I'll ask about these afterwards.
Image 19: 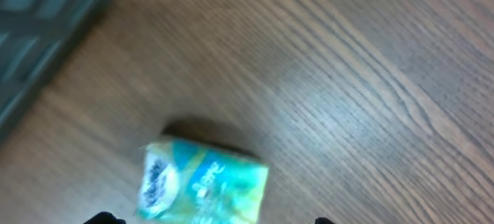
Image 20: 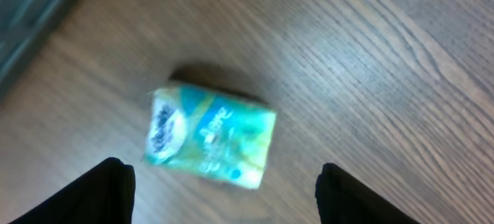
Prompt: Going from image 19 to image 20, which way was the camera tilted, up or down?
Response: down

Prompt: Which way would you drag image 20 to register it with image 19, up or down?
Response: down

